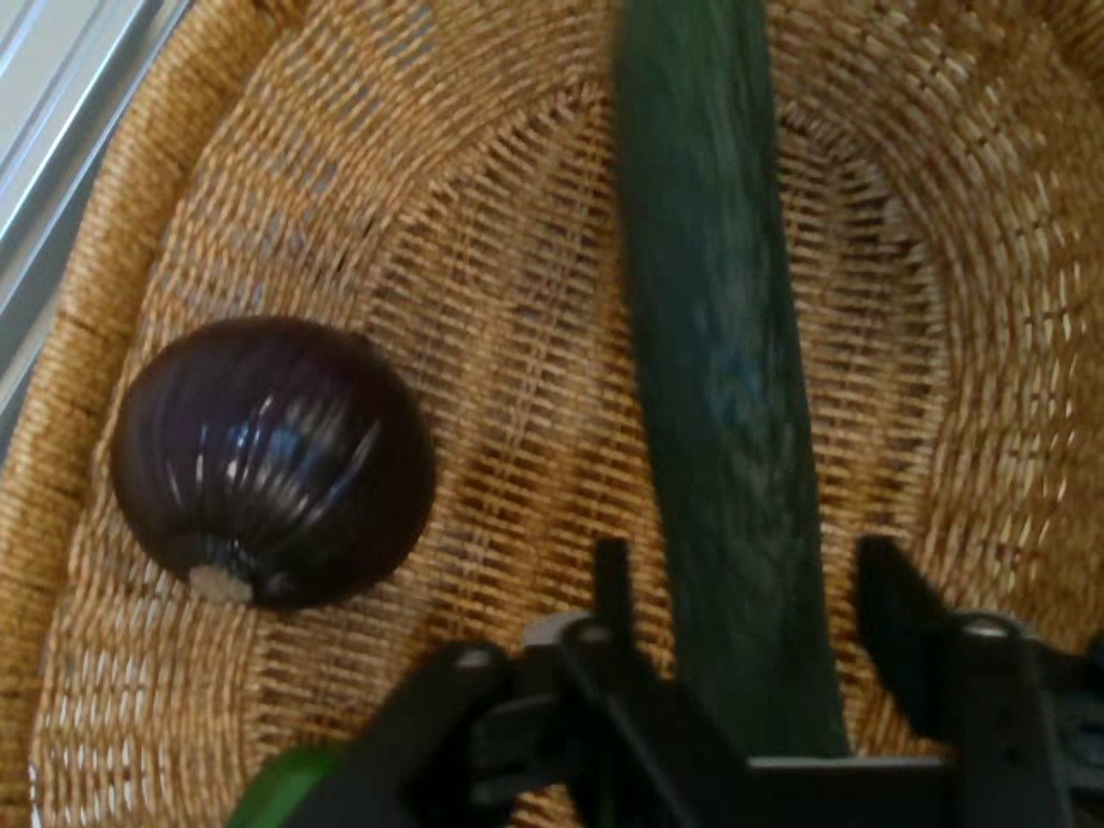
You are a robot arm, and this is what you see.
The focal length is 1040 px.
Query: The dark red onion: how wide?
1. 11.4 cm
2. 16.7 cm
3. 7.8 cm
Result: 3.
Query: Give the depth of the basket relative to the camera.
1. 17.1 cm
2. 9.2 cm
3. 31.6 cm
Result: 3.
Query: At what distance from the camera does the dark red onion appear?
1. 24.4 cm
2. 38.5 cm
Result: 1.
